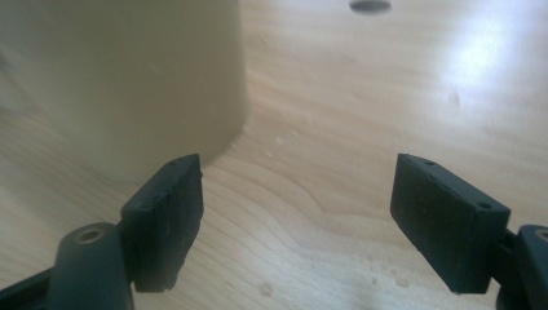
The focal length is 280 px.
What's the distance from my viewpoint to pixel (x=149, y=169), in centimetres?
around 18.6 cm
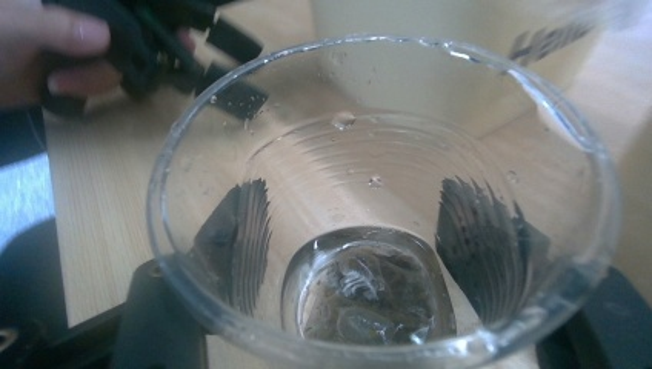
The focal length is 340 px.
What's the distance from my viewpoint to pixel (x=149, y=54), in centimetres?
around 18.5 cm
